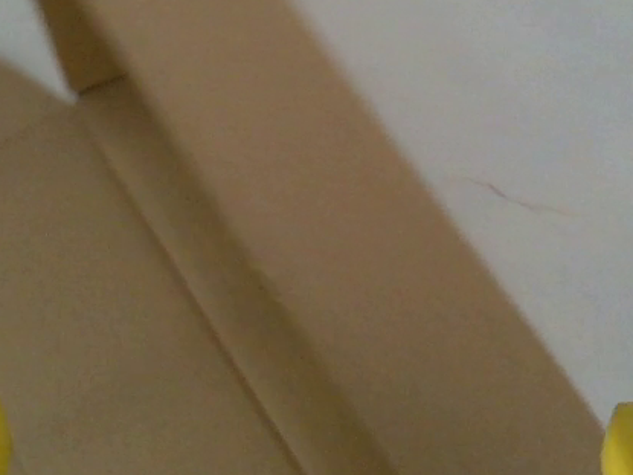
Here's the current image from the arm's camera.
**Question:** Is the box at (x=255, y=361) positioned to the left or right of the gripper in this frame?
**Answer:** left

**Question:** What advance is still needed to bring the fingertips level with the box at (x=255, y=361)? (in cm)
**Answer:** about 16.0 centimeters

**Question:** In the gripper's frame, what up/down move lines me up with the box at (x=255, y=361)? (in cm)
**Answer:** down: 12.4 centimeters

